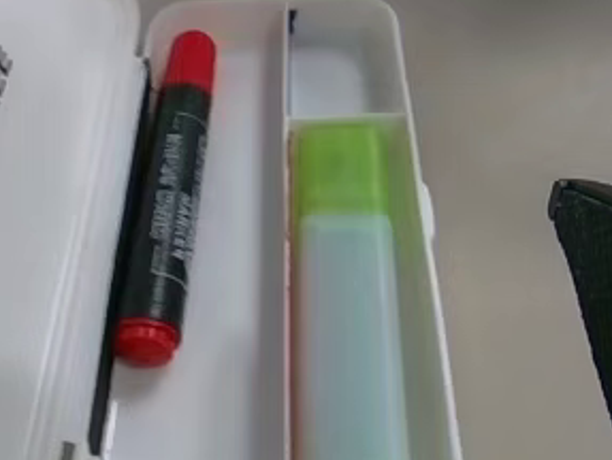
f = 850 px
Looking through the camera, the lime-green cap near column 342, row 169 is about 236 mm away.
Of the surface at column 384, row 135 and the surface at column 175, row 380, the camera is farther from the surface at column 384, row 135.
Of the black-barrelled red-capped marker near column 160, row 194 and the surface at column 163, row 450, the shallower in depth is the surface at column 163, row 450.
